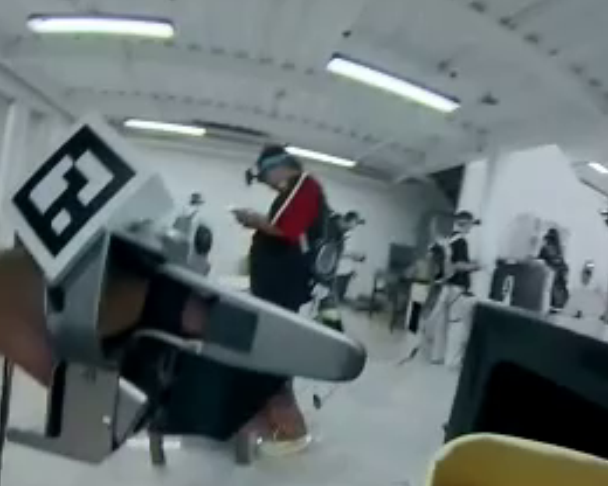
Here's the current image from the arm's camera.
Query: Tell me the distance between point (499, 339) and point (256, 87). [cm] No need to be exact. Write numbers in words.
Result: four hundred forty-three centimetres
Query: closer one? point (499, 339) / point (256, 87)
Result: point (499, 339)
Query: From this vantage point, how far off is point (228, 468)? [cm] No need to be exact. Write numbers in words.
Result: one hundred forty-one centimetres
